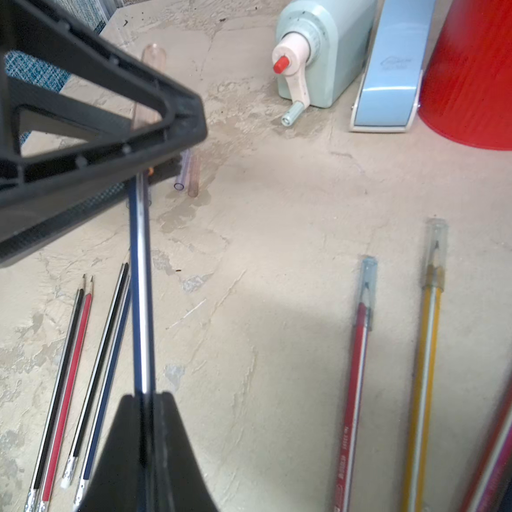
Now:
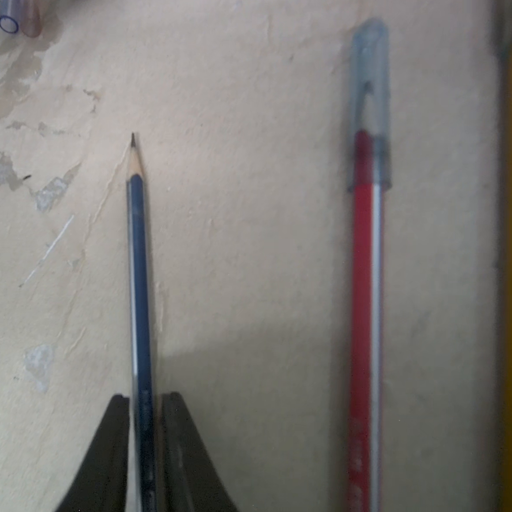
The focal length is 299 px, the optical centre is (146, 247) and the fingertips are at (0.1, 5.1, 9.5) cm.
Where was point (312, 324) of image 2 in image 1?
[330, 383]
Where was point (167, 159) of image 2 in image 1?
[265, 286]
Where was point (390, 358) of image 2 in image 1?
[364, 406]
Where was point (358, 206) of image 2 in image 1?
[357, 335]
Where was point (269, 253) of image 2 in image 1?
[313, 345]
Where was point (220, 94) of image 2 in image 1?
[296, 263]
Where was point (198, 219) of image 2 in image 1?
[278, 320]
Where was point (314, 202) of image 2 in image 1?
[338, 327]
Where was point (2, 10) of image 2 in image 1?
[178, 180]
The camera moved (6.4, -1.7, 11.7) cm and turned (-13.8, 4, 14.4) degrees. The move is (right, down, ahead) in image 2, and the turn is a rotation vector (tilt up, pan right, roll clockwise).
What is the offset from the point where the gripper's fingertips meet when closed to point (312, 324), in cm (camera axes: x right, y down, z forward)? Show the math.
In image 1: (330, 383)
Lens distortion: small, but non-square pixels can throw off triangulation
Estimated depth ≈ 8.6 cm
Right of the camera = (x - centre x) * depth / focal length = (312 - 146) * 8.6 / 299 = 4.8 cm
Down from the camera = (y - centre y) * depth / focal length = (324 - 247) * 8.6 / 299 = 2.2 cm
From the fingertips = (right, down, depth) - fingertips = (4.8, 2.2, 8.6) - (0.1, 5.1, 9.5) = (4.7, -2.9, -0.9) cm
Is that point where the fingertips would close? no
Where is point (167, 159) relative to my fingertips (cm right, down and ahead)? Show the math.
In image 1: (265, 286)
Lens distortion: small
Without the rotation = (265, 286) rotated by (13.8, -4, -14.4) degrees = (239, 186)
Parallax in x = 239 - 167 = 72 px
Pixels from centre = 239 - 146 = 93 px
Depth = (focal length * move right - pixels from centre * move ahead) / parallax = (299 * 6.4 - 93 * 11.7) / 72 = (1913.6 - 1088.1) / 72 = 825.5 / 72 = 11.5 cm
Right of the camera ≈ 0.8 cm
Down from the camera ≈ -3.1 cm
From the fingertips = (right, down, depth) - fingertips = (0.8, -3.1, 11.5) - (0.1, 5.1, 9.5) = (0.7, -8.2, 2.0) cm
Is that point where the fingertips would close? no
